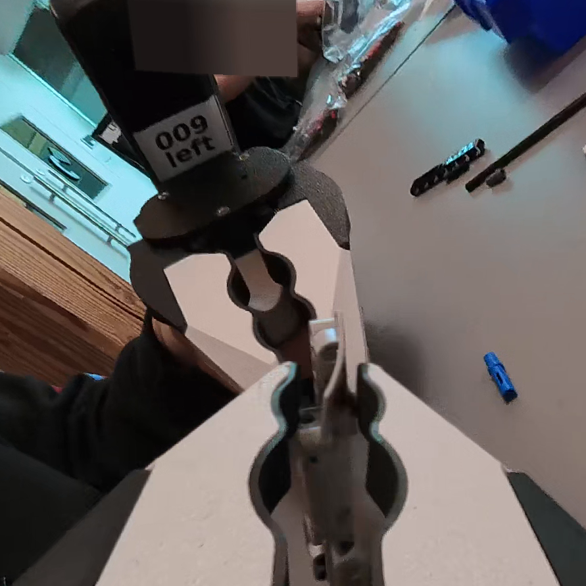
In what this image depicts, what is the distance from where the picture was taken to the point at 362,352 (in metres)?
0.171

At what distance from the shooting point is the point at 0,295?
80.8cm

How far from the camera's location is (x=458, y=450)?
93 mm

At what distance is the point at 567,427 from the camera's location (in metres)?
0.150

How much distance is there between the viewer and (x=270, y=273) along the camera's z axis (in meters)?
0.222

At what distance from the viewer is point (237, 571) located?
0.068 metres

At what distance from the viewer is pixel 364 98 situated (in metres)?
0.725
